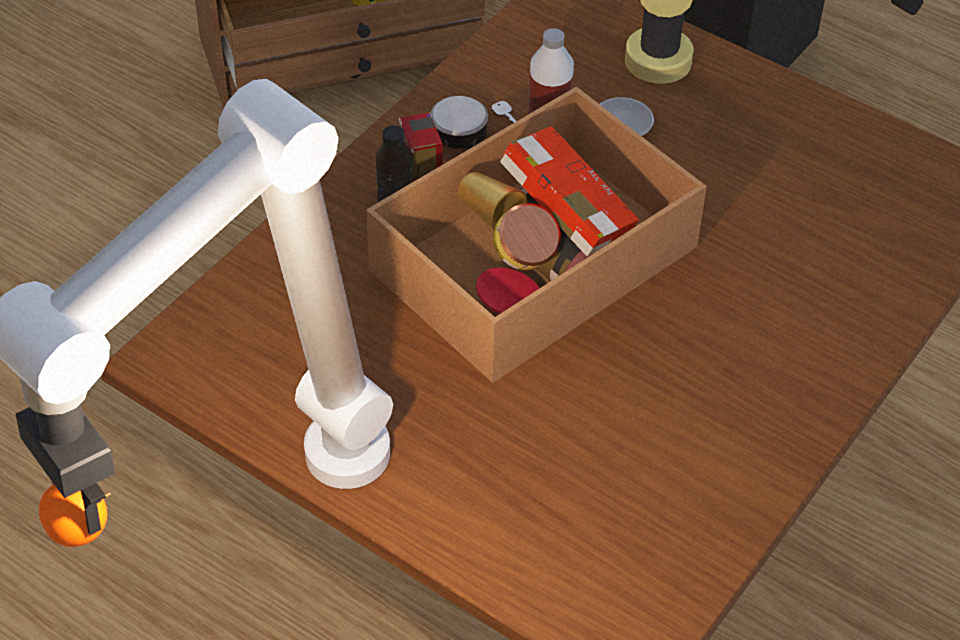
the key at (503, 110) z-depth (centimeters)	267
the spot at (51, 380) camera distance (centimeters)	166
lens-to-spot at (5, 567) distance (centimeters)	302
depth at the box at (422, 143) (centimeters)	250
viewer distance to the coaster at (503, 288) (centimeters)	239
